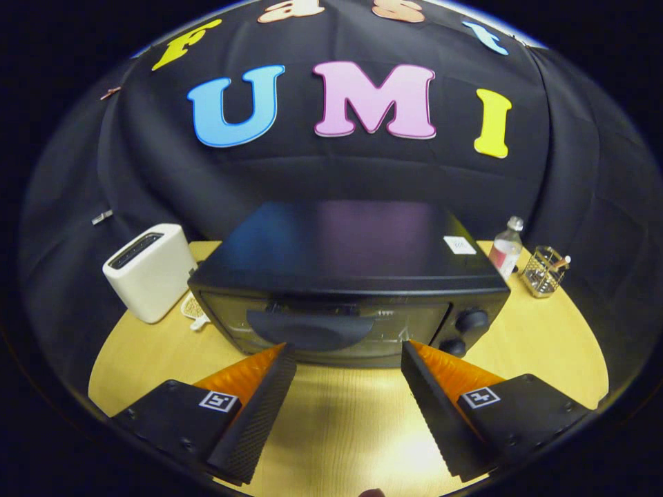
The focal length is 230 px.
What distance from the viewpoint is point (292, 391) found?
247 mm

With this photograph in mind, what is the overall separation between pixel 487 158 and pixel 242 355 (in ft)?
3.20

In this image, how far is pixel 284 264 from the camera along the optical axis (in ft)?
0.71

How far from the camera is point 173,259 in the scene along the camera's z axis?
417 millimetres

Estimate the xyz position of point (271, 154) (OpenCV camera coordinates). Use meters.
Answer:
(-0.203, -0.357, 0.672)

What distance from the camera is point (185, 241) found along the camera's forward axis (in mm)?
444

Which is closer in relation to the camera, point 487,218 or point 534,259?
point 534,259

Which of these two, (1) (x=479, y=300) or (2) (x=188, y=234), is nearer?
(1) (x=479, y=300)

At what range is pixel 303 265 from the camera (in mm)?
212

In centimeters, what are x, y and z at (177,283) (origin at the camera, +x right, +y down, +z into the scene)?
(-35.8, 8.7, 43.2)

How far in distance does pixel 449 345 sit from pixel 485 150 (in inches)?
31.43

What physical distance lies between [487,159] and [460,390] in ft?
2.91

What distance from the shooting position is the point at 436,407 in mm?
67

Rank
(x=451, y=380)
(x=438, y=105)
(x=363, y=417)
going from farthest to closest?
(x=438, y=105) > (x=363, y=417) > (x=451, y=380)

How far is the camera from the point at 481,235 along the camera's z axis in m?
0.82

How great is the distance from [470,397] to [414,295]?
0.12 m

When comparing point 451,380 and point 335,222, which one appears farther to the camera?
point 335,222

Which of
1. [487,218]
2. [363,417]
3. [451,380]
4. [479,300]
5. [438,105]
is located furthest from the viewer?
[487,218]

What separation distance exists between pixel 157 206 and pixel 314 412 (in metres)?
1.00

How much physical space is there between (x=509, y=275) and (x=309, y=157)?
2.232ft

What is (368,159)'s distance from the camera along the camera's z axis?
679mm

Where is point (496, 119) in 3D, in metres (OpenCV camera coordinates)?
(0.589, -0.562, 0.523)

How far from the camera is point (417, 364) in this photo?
10.5 cm
